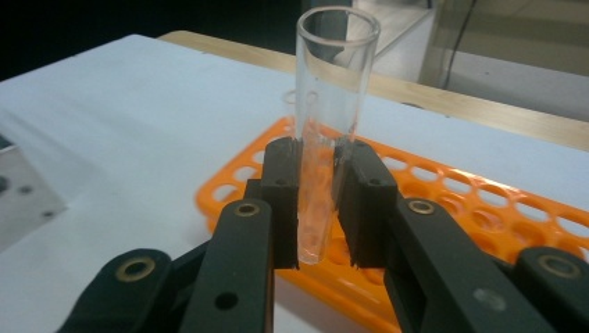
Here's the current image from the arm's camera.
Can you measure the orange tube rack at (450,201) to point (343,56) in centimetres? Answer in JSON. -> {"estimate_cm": 16.9}
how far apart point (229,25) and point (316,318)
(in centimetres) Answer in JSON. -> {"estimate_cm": 130.6}
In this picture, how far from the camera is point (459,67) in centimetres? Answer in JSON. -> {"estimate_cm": 195.7}
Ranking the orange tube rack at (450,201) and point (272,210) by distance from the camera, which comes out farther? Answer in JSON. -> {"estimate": "orange tube rack at (450,201)"}
